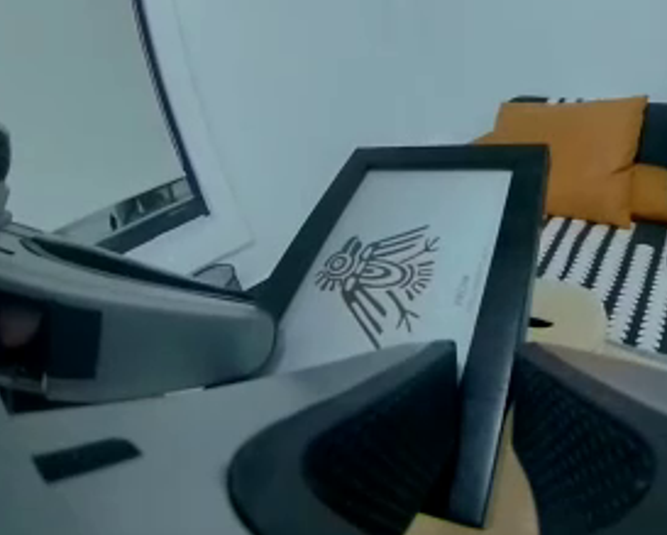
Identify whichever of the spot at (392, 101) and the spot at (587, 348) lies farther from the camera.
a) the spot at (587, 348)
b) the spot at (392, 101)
b) the spot at (392, 101)

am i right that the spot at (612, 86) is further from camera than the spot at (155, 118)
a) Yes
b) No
b) No

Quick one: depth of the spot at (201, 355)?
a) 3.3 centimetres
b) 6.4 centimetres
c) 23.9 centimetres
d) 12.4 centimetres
d) 12.4 centimetres

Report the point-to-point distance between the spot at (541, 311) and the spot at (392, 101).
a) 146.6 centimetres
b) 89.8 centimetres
a) 146.6 centimetres

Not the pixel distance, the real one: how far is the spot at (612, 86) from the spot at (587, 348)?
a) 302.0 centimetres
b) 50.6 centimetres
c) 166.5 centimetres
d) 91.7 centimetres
d) 91.7 centimetres

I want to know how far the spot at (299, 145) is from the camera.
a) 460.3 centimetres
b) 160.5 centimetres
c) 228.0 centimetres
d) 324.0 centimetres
b) 160.5 centimetres

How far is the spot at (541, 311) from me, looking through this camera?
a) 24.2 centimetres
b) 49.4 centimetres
b) 49.4 centimetres

